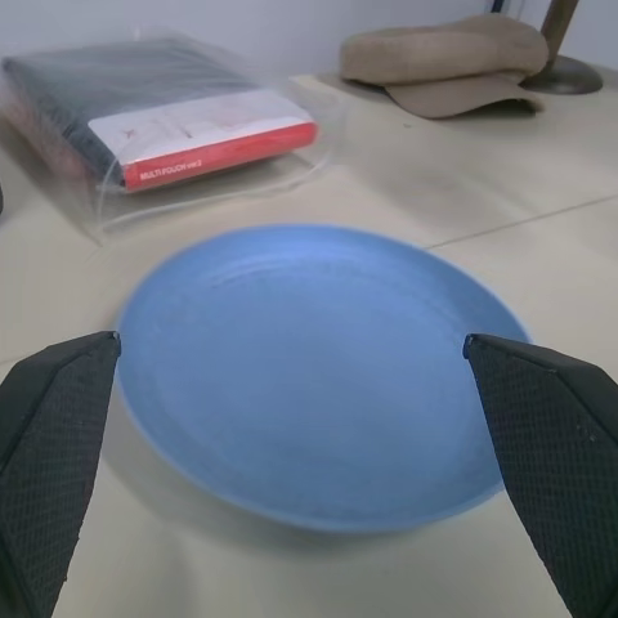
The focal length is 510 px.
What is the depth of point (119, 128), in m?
0.349
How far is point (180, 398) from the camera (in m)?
0.227
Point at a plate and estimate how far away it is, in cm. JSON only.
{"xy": [294, 372], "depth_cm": 24.4}
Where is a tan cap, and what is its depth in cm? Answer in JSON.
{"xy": [448, 70], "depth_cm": 53.8}
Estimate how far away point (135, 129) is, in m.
0.349
